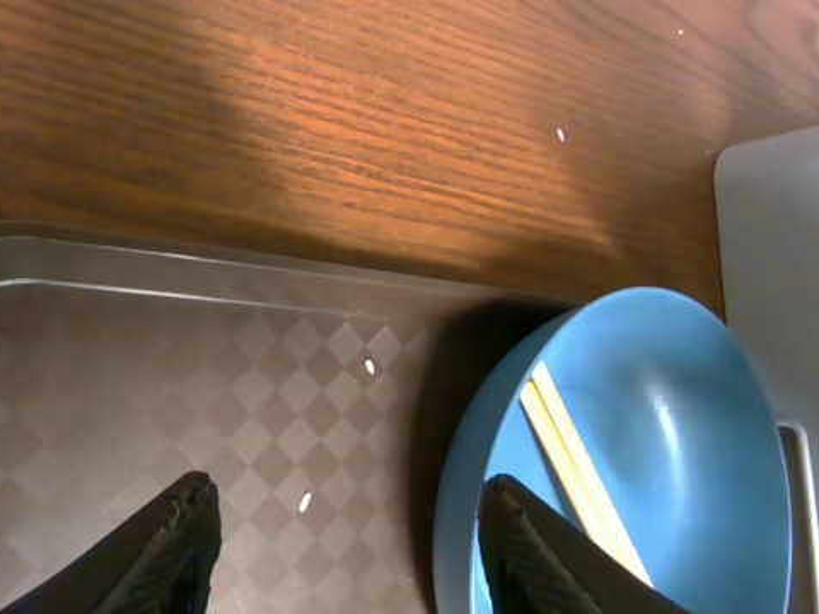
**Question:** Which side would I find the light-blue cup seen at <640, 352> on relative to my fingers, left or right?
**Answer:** Right

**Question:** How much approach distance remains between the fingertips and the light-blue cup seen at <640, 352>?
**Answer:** 158 mm

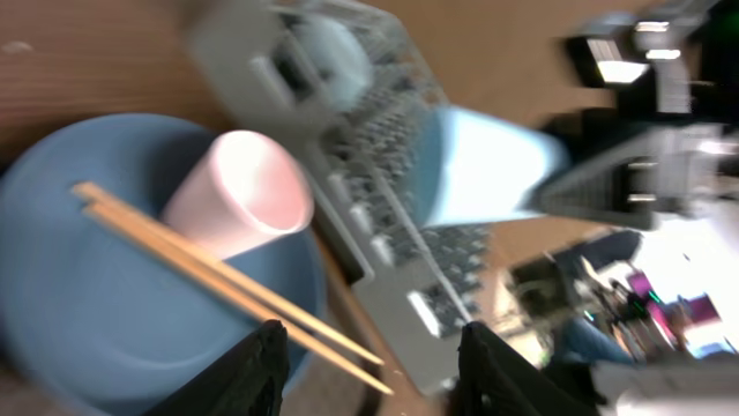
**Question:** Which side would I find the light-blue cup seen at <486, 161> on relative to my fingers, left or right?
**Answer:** Right

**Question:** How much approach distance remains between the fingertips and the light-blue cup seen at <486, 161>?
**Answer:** 124 mm

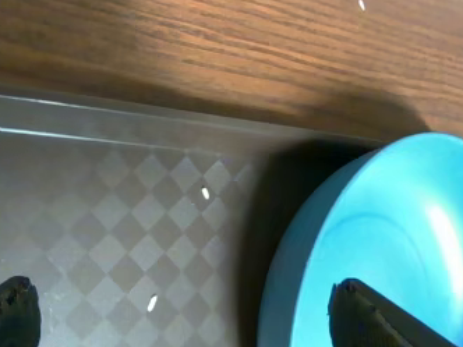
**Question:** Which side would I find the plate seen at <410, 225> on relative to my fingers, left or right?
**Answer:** Right

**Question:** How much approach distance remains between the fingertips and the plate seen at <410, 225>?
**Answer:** 158 mm

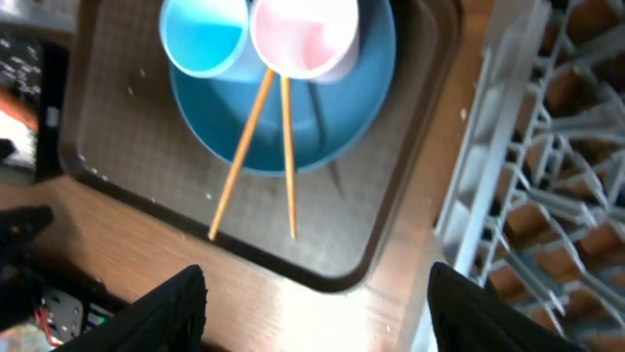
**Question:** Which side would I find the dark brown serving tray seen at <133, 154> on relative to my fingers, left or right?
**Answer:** Left

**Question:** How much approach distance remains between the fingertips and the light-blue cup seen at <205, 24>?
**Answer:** 223 mm

